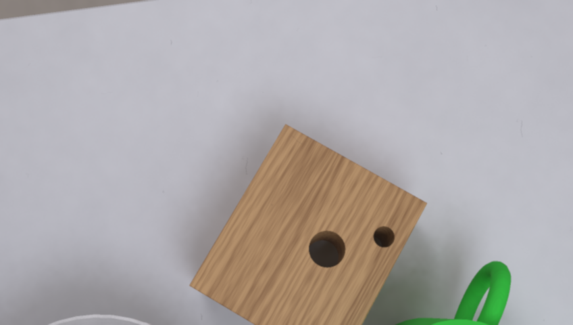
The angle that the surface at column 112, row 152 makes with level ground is 0°.
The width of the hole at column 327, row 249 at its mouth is 20 millimeters.
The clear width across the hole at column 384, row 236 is 11 millimeters.
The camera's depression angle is 78°.
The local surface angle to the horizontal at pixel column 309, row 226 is 0°.
